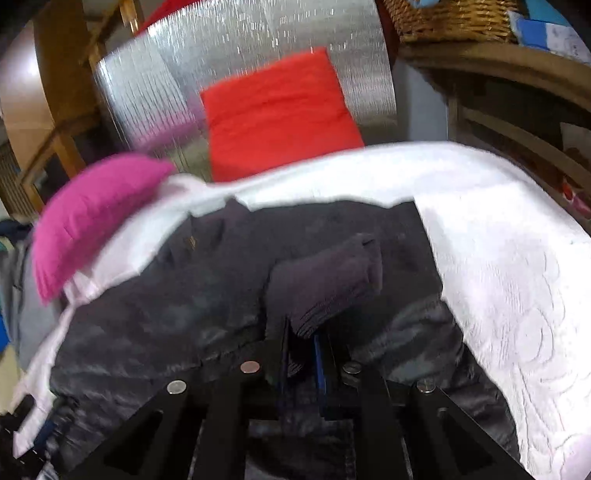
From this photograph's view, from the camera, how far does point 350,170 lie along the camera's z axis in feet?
1.279

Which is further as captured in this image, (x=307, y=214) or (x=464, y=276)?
(x=307, y=214)

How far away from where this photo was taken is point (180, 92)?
60.1 cm

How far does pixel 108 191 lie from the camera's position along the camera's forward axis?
1.047ft

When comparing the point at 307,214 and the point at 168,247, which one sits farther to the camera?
the point at 168,247

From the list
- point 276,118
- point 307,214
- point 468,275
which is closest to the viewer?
point 468,275

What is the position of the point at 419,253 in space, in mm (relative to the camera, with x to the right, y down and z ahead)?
(97, 9, 170)

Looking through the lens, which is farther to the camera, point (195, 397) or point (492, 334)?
point (492, 334)

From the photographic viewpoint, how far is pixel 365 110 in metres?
0.654

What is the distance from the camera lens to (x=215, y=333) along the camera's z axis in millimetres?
172

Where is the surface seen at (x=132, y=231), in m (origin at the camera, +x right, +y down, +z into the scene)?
(-0.312, -0.022, 0.379)

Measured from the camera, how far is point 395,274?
0.160 m

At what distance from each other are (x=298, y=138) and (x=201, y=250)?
0.357m

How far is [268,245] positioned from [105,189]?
32.9cm

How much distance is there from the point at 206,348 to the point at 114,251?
362 mm

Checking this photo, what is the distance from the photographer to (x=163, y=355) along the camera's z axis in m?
0.163

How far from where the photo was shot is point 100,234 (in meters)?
0.338

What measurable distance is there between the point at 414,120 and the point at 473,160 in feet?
1.502

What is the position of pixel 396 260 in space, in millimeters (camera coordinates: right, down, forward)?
(78, 15, 172)

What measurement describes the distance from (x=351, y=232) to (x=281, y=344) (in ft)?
0.537

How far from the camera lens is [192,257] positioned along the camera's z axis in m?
0.291

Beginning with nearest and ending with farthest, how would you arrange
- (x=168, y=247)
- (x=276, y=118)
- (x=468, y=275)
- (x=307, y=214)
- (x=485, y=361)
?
(x=485, y=361) → (x=468, y=275) → (x=307, y=214) → (x=168, y=247) → (x=276, y=118)

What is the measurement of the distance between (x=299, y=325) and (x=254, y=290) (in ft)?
0.407
